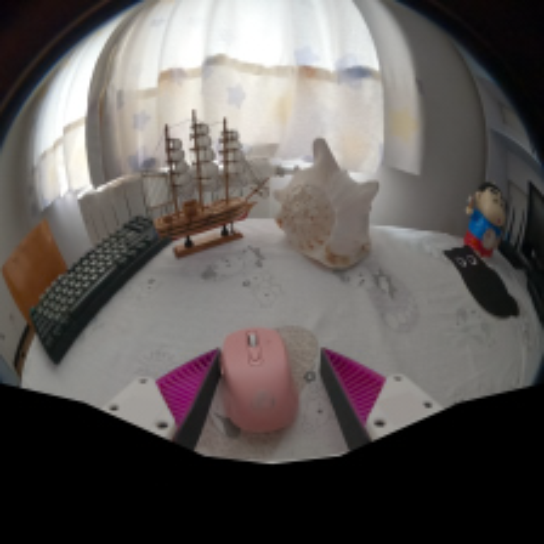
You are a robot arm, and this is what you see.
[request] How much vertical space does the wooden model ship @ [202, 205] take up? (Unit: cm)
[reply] 19.4 cm
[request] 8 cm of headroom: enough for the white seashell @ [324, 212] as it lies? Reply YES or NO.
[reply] NO
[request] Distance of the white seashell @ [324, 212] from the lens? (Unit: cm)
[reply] 30.0 cm
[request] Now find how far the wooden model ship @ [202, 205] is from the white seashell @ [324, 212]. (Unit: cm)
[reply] 19.0 cm
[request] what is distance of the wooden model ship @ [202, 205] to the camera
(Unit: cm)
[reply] 31.7 cm
